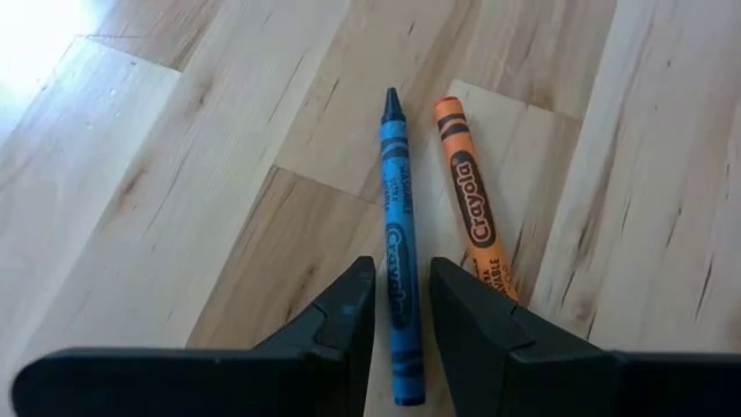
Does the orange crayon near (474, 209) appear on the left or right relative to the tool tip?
right
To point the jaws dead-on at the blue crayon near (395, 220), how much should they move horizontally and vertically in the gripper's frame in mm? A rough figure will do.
4 mm left and 16 mm up
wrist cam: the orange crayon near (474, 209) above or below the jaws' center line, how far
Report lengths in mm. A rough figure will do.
19 mm up
